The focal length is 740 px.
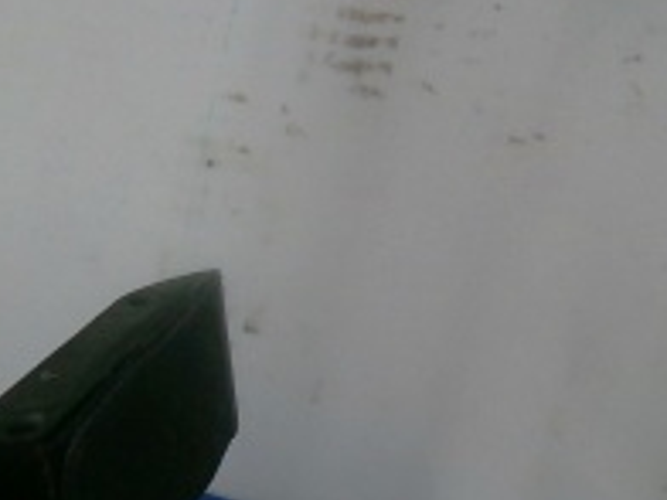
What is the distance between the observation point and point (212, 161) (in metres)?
0.350

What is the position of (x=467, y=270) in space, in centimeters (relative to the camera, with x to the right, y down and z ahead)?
(5.9, 0.9, 31.8)

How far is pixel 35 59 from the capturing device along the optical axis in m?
0.375

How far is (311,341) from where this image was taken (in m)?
0.337

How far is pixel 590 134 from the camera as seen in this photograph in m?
0.303

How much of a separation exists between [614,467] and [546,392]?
4.3cm

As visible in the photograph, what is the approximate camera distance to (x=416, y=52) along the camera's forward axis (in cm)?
32.3

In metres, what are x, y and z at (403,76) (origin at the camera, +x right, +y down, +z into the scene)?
(0.031, -0.076, 0.325)

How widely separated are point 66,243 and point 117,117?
0.063 meters

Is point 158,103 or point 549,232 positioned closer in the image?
point 549,232

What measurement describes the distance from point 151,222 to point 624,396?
0.742ft

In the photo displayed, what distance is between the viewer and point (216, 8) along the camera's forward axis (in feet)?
1.146

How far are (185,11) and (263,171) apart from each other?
8.2 cm

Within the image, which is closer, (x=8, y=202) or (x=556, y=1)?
(x=556, y=1)

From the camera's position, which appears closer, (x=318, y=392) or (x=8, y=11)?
(x=318, y=392)

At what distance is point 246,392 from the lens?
1.134 feet

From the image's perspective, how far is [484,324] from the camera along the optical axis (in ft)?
1.035

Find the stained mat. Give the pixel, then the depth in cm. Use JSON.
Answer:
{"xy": [508, 192], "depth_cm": 31.3}
